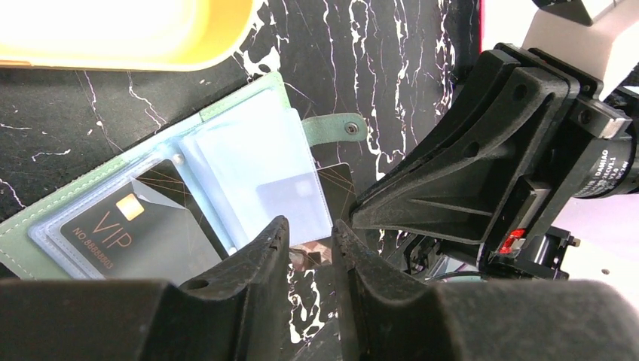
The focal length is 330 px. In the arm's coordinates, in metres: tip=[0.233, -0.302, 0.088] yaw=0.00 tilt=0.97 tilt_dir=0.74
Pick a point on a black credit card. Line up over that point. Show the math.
Black credit card: pixel (142, 235)
Where the gripper would land: (231, 193)
Error right in the image ≈ -0.051 m
Error up in the image ≈ -0.009 m
Image right, in the arm's axes = (cos(yaw), sin(yaw)) = (cos(0.00), sin(0.00)) = (1.000, 0.000)
Image up, in the arm's axes = (-sin(yaw), cos(yaw)) = (0.000, 1.000)
Move = error right × image right + error up × image up = -0.051 × (1.000, 0.000) + (-0.009) × (0.000, 1.000) = (-0.051, -0.009) m
New position = tip + move = (0.233, -0.302) + (-0.051, -0.009) = (0.182, -0.311) m
Distance to move = √((-0.051)² + (-0.009)²) = 0.052 m
Lined up already (within 0.02 m)? 0.052 ≥ 0.02, so no
